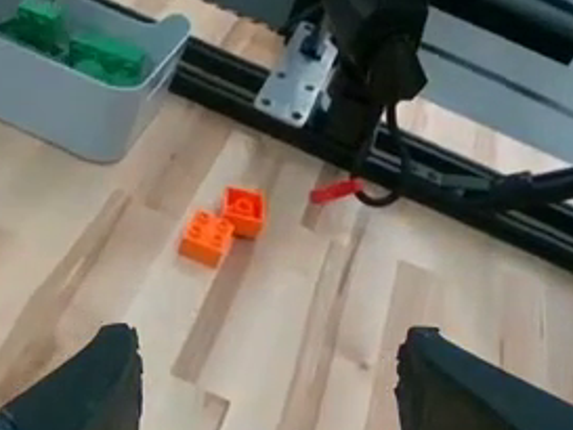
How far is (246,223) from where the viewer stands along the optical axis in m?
0.521

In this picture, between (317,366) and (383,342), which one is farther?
(383,342)

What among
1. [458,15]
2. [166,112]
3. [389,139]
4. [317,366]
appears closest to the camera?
[317,366]

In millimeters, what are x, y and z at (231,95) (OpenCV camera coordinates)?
(-53, -112, 639)

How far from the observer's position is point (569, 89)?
2.936m

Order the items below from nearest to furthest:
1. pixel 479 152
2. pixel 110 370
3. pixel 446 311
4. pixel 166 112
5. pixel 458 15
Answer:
pixel 110 370
pixel 446 311
pixel 166 112
pixel 479 152
pixel 458 15

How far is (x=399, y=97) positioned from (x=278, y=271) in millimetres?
176

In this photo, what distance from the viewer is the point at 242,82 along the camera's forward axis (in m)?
0.670

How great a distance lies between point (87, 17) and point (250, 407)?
14.91 inches

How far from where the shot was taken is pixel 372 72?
0.561 metres

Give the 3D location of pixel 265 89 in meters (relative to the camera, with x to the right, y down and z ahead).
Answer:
(-0.022, -0.119, 0.649)

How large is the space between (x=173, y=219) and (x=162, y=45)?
16.8cm

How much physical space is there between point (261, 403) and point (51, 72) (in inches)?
10.92

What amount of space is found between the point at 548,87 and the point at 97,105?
2698 mm

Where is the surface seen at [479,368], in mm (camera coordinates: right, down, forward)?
(25, 20, 92)

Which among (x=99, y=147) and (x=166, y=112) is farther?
(x=166, y=112)

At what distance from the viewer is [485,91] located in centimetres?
271.6

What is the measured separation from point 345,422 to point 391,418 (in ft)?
0.118

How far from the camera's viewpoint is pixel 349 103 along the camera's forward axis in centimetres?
62.2

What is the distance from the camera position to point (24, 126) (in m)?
0.525

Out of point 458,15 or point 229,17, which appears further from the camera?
point 458,15

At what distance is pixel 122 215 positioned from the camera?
508mm

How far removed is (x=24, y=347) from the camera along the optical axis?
40.2cm
